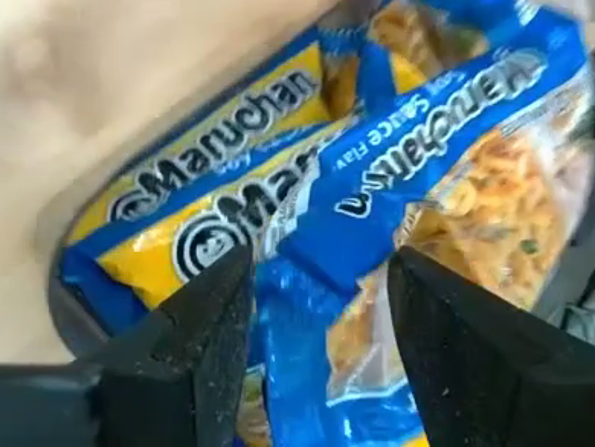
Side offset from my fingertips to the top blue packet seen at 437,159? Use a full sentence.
The arm's lateral step to align the jaws with the top blue packet seen at 437,159 is 3.5 cm right.

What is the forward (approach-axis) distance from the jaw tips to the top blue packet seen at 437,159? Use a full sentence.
Looking down the gripper's axis, the fingertips are behind the top blue packet seen at 437,159 by 3.2 cm.

